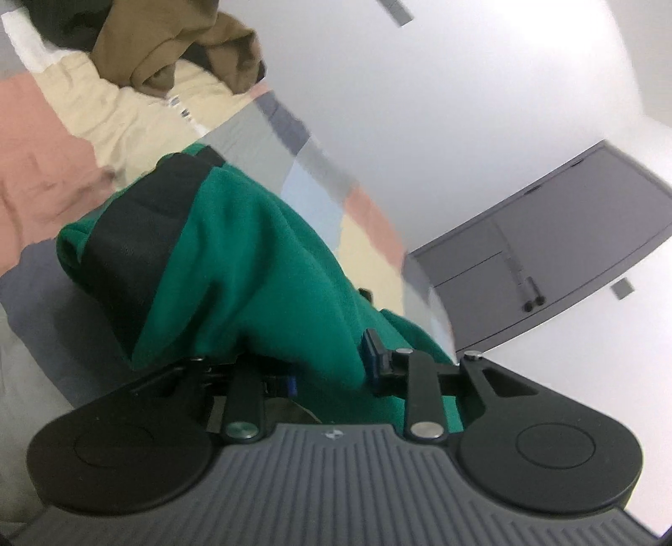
Q1. If you measured straight from point (428,217) to point (558,305) with a ruler, what would you get?
1) 2.2 ft 2) 8.0 ft 3) 5.2 ft 4) 3.4 ft
A1. 4

Q2. Which object, point (345,53) or point (507,225), has more distance to the camera?
1) point (345,53) 2) point (507,225)
A2. 2

Q3. From where this photo was taken, how far away is point (428,217)?
1) 34.6 ft 2) 6.5 ft 3) 19.8 ft 4) 11.3 ft
A3. 2

Q4. Between point (251,56) and point (507,225), how far is it?
1) 5.5 ft 2) 9.5 ft
A4. 1

Q5. Is point (508,75) nearer to the camera than point (251,56), or the other way round?
1) point (251,56) 2) point (508,75)
A5. 1

Q6. Estimate how far from the lens point (552,374) is.
1) 3.4 ft 2) 2.4 ft
A6. 1

Q7. Guess how far point (558,305) is from the lens.
1) 0.9 ft 2) 3.9 ft 3) 0.4 ft 4) 1.8 ft
A7. 2

